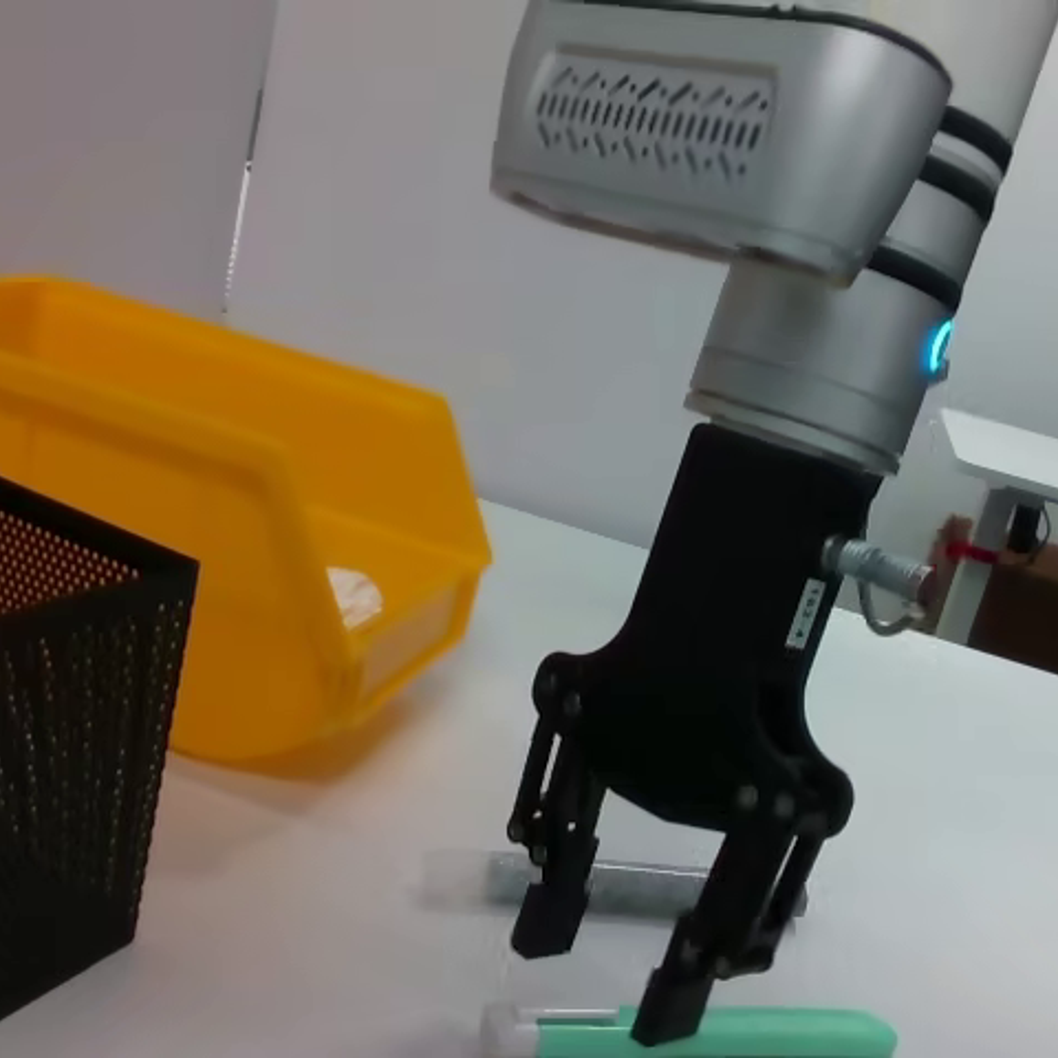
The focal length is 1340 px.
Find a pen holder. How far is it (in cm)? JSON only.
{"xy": [69, 611], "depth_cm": 29.1}
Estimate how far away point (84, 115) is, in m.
0.689
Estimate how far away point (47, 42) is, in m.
0.643
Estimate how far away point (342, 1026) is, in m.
0.348
